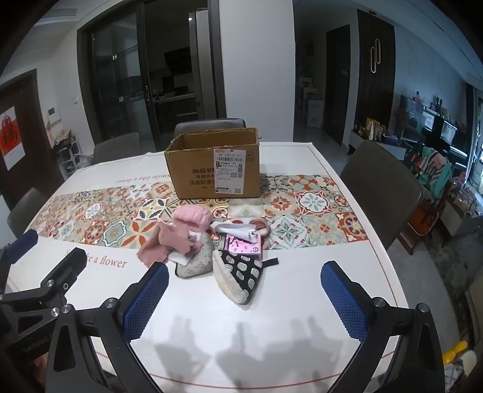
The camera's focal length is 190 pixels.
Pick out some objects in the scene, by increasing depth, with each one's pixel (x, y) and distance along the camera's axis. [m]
gray fabric pouch: [201, 263], 0.320 m
pink small box: [234, 245], 0.346 m
pink fluffy hat: [193, 218], 0.379 m
dark gray chair: [387, 192], 0.417 m
brown cardboard box: [189, 157], 0.419 m
dark gray chair: [180, 128], 0.814 m
dark gray chair: [126, 146], 0.829 m

